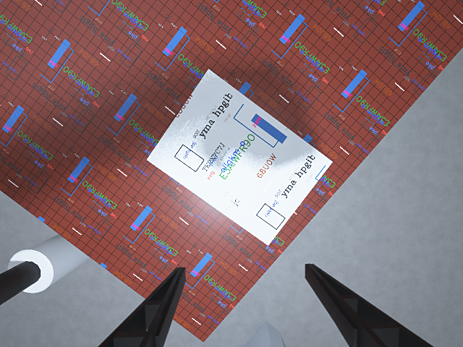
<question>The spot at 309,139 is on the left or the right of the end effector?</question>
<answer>Right</answer>
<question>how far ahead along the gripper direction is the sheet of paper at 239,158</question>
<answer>25.7 centimeters</answer>
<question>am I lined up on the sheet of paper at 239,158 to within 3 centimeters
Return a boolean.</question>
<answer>False</answer>
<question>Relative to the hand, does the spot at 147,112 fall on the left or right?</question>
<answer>Left</answer>
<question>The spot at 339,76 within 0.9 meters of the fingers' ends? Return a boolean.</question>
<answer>True</answer>
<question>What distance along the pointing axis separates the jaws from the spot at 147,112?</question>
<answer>26.1 centimeters</answer>
